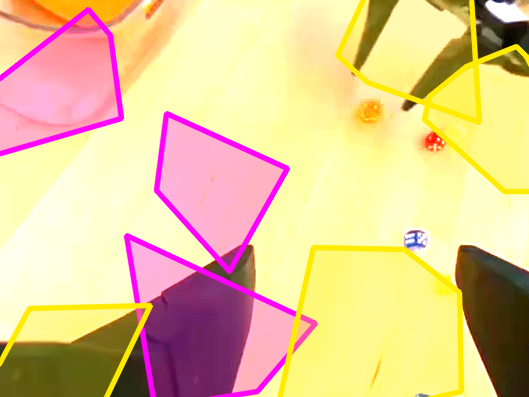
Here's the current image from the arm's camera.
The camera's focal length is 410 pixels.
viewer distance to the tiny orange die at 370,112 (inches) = 16
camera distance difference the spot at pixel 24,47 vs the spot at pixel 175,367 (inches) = 9
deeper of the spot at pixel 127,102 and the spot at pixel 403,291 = spot at pixel 403,291
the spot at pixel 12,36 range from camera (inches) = 11
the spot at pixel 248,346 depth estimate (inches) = 11
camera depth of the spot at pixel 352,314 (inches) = 13
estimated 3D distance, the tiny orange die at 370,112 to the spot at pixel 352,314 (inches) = 8
